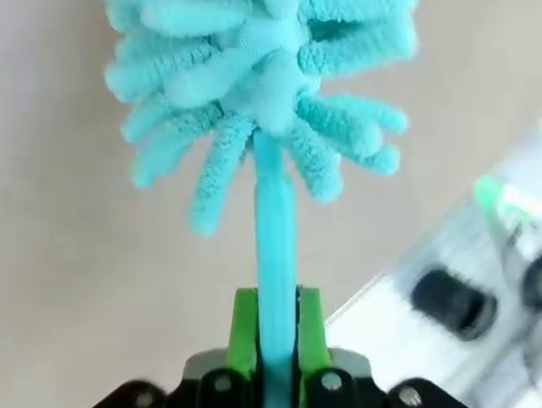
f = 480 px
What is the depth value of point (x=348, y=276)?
43.3 cm.
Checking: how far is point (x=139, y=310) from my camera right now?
35.3 cm.
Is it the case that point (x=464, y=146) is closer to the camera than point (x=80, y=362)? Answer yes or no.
No.
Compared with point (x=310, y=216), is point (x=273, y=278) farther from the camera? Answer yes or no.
No.
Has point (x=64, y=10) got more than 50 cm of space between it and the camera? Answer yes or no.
No.
